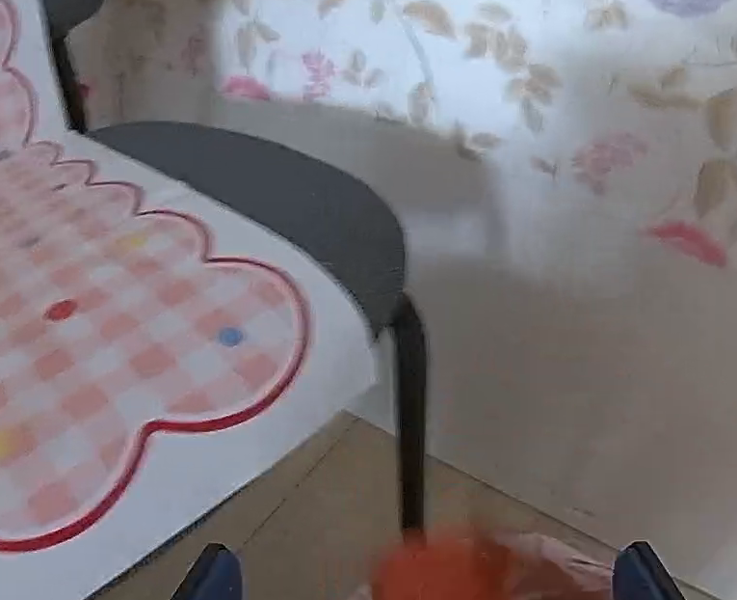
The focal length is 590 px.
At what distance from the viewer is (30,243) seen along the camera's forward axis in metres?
0.29

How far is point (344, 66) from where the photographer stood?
1.882 ft

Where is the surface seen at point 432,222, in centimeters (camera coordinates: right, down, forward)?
(6.4, -8.0, 60.5)

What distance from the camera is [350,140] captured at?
24.13 inches

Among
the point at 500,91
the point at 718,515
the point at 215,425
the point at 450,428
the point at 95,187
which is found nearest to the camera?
the point at 215,425

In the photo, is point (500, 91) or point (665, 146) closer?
point (665, 146)

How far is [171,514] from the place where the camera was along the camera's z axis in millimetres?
183

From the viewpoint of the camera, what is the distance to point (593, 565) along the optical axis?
347 mm

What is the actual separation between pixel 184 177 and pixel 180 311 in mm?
130

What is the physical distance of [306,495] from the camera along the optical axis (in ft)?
2.34

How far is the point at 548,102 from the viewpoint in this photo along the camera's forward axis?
0.48m

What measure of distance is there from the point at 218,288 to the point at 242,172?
11.7 centimetres

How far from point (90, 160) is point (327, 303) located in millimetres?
239

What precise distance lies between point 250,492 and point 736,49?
0.70 meters

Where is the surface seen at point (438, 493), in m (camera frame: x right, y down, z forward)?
(0.089, 0.247, 0.729)

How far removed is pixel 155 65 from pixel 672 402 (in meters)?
0.74

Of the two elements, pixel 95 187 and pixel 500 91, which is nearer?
pixel 95 187

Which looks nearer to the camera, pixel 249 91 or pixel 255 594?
pixel 255 594

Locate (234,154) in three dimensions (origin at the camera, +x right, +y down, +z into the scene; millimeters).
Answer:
(-85, -93, 364)

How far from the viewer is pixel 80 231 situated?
293mm

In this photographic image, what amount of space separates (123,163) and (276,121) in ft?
1.04

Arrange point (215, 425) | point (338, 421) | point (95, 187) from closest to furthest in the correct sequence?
point (215, 425)
point (95, 187)
point (338, 421)

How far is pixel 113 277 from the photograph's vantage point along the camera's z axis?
0.839 ft
